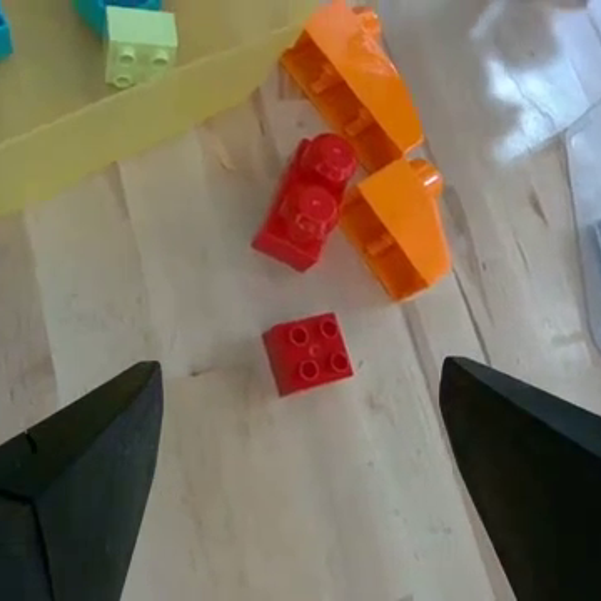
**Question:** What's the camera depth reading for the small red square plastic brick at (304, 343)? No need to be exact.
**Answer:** 25cm

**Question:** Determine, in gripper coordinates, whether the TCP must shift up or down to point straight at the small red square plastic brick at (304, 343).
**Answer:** down

